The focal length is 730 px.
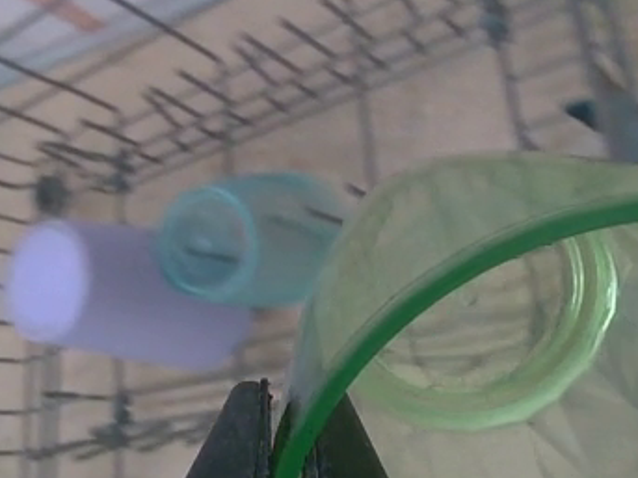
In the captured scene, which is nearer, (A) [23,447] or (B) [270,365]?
(B) [270,365]

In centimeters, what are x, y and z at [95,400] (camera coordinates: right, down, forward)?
(-17.4, 12.5, 57.2)

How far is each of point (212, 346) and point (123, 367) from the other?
0.156 metres

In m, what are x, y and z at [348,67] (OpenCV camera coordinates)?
(0.021, -0.119, 0.504)

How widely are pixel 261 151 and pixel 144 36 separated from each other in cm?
20.7

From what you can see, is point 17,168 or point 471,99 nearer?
point 471,99

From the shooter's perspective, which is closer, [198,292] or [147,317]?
[198,292]

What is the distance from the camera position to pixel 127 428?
54.5cm

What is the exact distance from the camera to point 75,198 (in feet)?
2.138

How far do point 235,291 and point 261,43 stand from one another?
10.94 inches

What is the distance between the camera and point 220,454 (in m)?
0.071

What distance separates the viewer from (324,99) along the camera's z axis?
50.9 cm

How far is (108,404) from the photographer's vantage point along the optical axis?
56.3 centimetres

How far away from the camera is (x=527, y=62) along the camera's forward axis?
42.8 centimetres

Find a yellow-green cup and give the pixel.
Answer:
(616,477)

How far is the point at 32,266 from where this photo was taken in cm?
36.3

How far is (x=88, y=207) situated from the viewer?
25.11 inches

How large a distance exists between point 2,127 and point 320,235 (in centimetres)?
52.5
